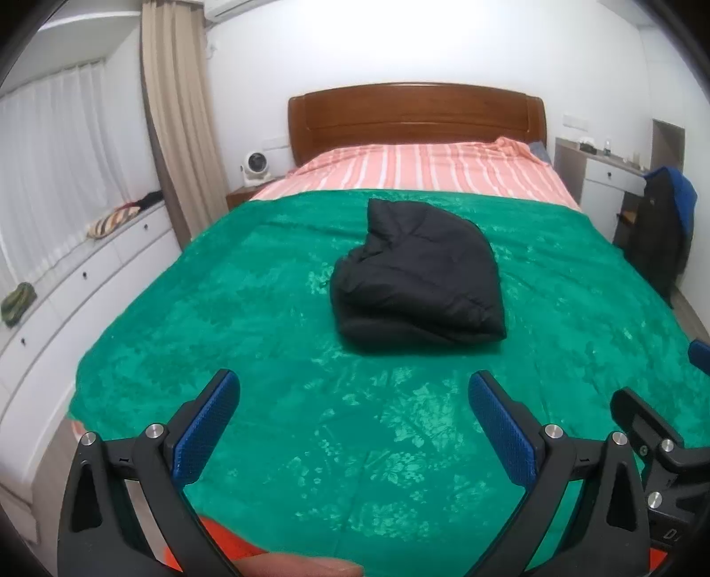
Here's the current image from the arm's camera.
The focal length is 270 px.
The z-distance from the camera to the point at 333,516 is 24.5cm.
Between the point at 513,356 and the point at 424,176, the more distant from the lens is the point at 424,176.
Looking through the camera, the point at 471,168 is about 132.3cm away.
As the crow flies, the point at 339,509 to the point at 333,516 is 1.3cm.
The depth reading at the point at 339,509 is 25.3cm.
